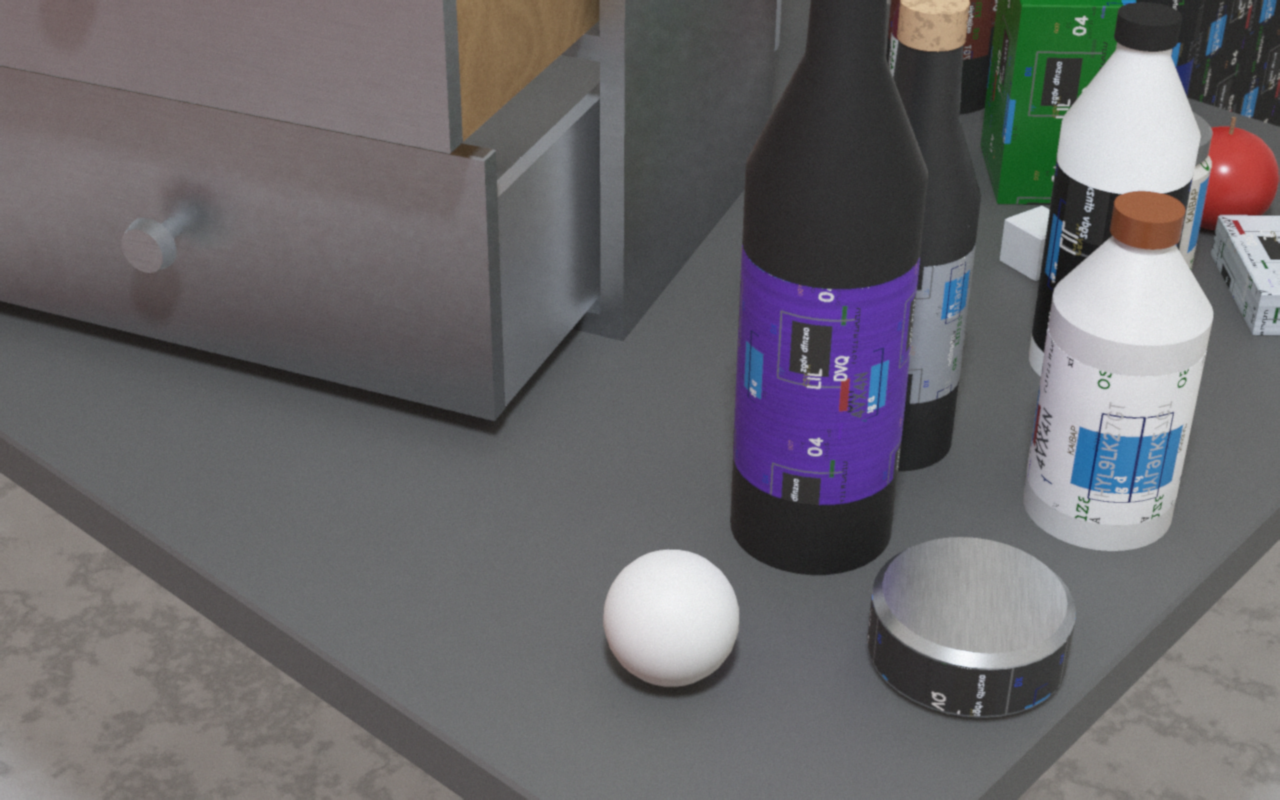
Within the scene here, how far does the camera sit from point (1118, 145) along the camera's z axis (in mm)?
914

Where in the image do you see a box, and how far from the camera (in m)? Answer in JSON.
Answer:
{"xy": [1039, 87], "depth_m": 1.123}

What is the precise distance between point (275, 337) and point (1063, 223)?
0.402 metres

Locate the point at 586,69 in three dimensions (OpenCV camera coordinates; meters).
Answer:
(-0.031, -0.192, 1.102)

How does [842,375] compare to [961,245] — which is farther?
[961,245]

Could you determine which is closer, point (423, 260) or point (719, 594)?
point (719, 594)

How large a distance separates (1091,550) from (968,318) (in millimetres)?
210

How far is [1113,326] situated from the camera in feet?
2.694

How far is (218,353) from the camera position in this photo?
0.987 metres

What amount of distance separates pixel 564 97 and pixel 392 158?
25.8cm

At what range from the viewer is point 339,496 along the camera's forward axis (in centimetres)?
91.0

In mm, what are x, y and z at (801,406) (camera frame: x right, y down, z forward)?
(69, 3, 814)

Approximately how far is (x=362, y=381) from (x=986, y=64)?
0.526 meters

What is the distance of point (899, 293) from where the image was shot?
79.4cm

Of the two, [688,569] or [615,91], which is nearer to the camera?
[688,569]

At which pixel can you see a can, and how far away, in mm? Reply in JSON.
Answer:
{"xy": [970, 627], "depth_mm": 779}

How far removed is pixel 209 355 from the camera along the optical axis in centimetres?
101.4

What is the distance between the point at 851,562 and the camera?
0.863 m

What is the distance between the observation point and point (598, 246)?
1.026 metres
